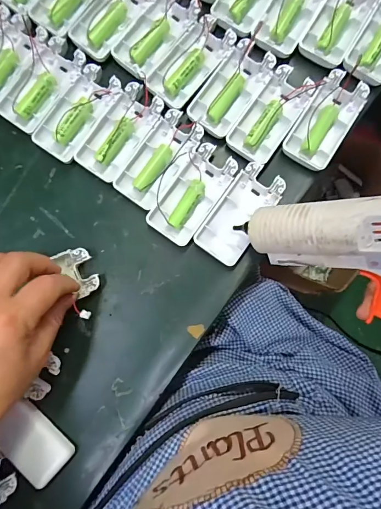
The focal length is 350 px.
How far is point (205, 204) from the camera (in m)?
0.325
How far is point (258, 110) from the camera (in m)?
0.330
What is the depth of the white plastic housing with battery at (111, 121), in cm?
33.7
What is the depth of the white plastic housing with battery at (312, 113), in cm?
33.6
